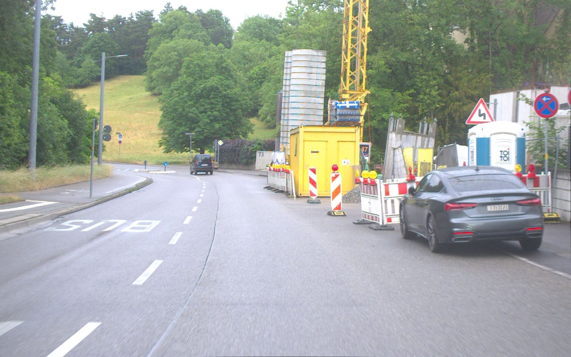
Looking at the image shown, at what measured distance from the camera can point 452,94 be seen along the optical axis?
5640 centimetres

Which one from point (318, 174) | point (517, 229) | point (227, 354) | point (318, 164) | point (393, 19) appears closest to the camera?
point (227, 354)

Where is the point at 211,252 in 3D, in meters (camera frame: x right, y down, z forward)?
(-1.19, 1.27, 16.85)

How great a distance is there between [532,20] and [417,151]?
2298 centimetres

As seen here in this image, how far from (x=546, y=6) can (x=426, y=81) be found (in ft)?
27.2

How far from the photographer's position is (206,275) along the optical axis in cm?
1345

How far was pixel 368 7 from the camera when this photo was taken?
54.0 metres

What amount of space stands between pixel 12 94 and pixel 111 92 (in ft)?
111

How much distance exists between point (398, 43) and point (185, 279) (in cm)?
5456

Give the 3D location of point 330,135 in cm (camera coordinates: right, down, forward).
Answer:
(189, -156, 4097)

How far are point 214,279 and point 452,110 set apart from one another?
43948mm

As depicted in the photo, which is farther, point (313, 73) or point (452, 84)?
point (452, 84)

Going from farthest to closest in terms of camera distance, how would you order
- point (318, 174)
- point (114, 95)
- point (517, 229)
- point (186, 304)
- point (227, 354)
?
point (114, 95)
point (318, 174)
point (517, 229)
point (186, 304)
point (227, 354)

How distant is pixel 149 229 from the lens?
2170 centimetres

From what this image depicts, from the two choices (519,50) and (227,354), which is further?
(519,50)

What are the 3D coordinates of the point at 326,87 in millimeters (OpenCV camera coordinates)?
(2034, -4162, 48558)

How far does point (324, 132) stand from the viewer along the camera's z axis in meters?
41.0

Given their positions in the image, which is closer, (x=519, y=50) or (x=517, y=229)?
(x=517, y=229)

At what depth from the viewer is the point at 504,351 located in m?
8.30

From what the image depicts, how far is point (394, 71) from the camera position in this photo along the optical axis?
60.8 metres

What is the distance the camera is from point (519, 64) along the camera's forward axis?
189 ft

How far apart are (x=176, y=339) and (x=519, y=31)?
5013cm

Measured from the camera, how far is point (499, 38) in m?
55.5
